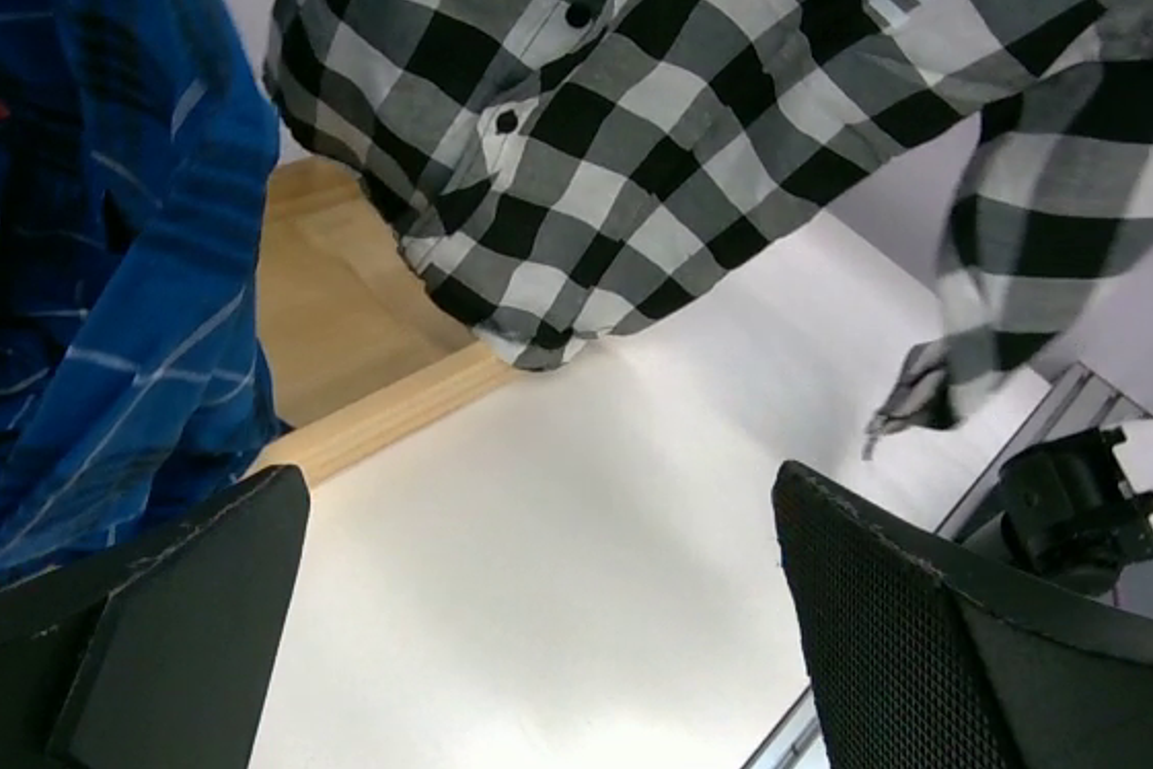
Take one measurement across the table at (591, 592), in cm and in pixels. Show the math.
Actual size ≈ 29.9 cm
Opposite edges: (406, 440), (763, 734)
Size in pixels = √((763 - 406)² + (734 - 440)²) = 462 px
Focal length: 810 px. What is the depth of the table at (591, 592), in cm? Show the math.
Distance = focal length × actual size / size in pixels = 810 × 29.9 / 462 = 52.4 cm
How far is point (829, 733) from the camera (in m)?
0.120
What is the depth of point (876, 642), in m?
0.102
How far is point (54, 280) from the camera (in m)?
0.464
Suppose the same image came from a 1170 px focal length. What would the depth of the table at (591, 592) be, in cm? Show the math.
Distance = focal length × actual size / size in pixels = 1170 × 29.9 / 462 = 75.7 cm
